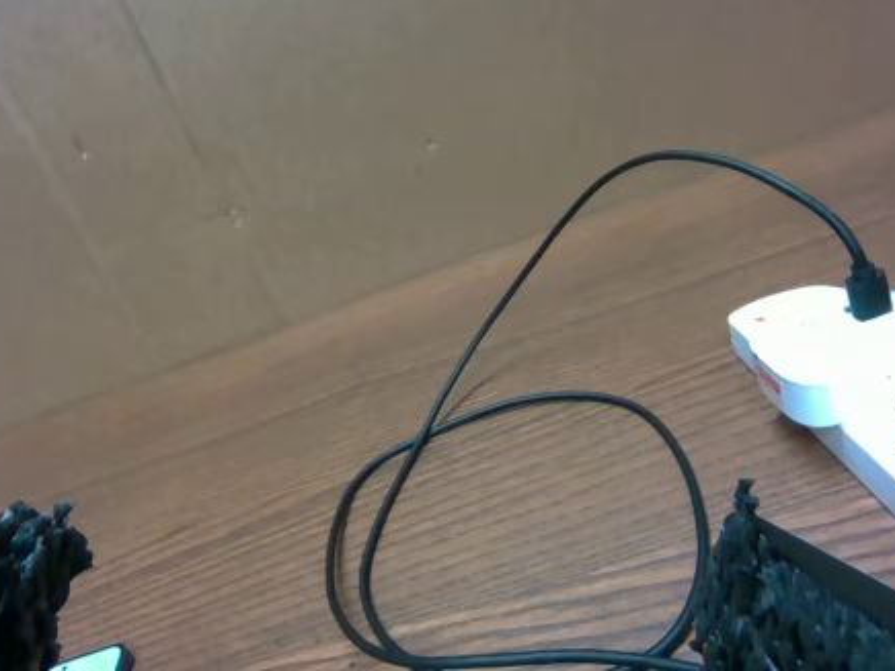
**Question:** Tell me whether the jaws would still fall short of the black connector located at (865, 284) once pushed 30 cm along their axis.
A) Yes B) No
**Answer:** B

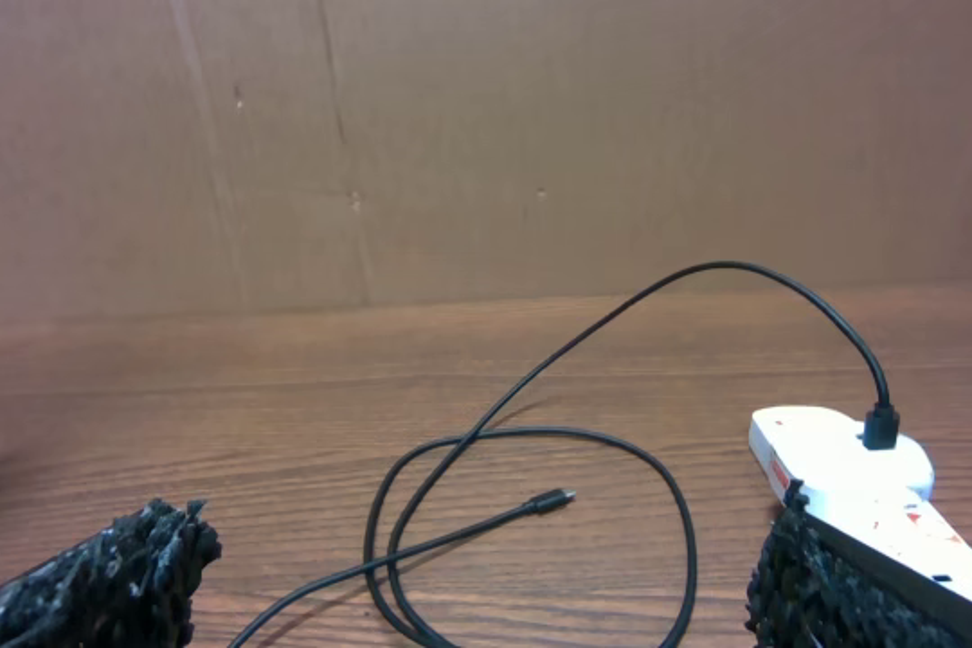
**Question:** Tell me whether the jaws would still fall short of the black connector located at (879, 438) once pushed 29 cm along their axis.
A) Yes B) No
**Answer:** B

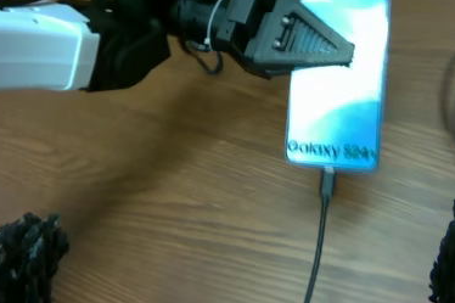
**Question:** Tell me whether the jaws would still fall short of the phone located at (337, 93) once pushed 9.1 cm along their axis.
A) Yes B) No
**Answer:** A

